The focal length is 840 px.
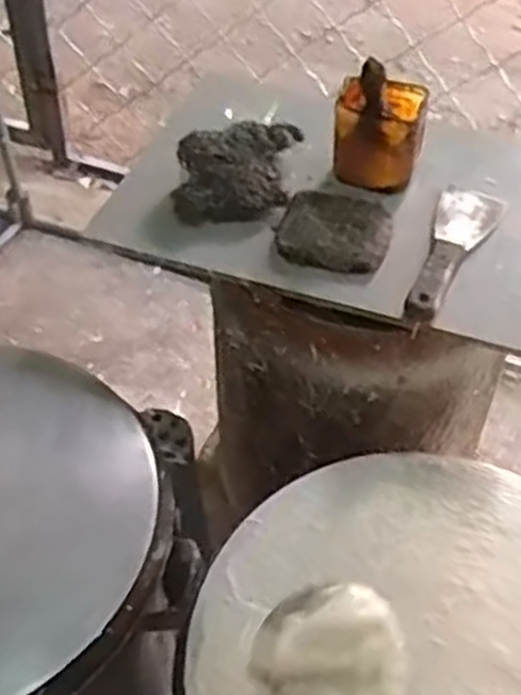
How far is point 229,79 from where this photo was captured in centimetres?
248.1

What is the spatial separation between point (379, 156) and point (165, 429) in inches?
16.14

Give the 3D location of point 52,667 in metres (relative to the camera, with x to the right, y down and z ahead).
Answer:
(-0.163, 0.253, 0.666)

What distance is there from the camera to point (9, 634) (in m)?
0.68

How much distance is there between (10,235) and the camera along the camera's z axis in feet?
7.48

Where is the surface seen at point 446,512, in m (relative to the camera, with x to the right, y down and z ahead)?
(0.170, 0.150, 0.746)

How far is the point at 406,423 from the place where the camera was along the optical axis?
0.93m

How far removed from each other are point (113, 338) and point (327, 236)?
128.4 cm

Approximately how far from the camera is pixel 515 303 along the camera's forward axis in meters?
0.81

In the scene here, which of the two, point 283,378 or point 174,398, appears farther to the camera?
point 174,398

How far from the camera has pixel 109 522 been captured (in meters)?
0.74

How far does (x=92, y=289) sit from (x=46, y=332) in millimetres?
159

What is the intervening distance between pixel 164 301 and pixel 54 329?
272 mm

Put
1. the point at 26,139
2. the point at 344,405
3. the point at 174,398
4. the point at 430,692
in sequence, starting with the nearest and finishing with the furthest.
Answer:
1. the point at 430,692
2. the point at 344,405
3. the point at 174,398
4. the point at 26,139

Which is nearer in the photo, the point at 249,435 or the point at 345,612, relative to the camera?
the point at 345,612

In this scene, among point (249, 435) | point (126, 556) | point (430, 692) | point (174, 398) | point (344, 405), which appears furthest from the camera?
point (174, 398)

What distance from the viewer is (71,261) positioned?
220.5cm

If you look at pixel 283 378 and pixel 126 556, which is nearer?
pixel 126 556

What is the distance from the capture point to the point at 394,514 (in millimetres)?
744

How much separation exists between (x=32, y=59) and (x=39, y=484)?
6.693 ft

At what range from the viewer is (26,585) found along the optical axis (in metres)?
0.70

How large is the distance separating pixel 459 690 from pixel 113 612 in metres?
0.29

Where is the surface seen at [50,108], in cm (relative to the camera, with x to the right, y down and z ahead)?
(-61.7, -70.7, 258.5)
